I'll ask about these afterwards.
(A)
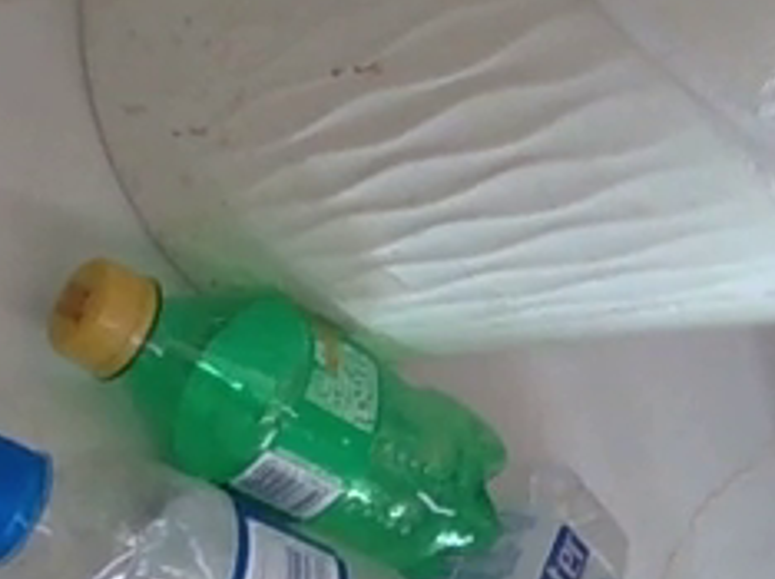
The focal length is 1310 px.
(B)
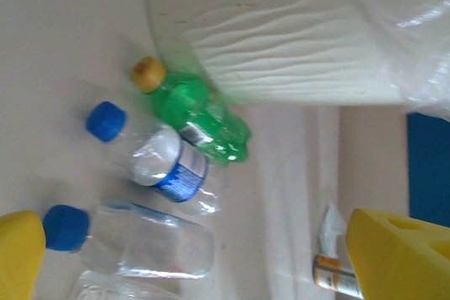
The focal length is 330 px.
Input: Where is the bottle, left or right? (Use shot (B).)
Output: left
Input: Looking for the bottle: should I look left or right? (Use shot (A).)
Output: left
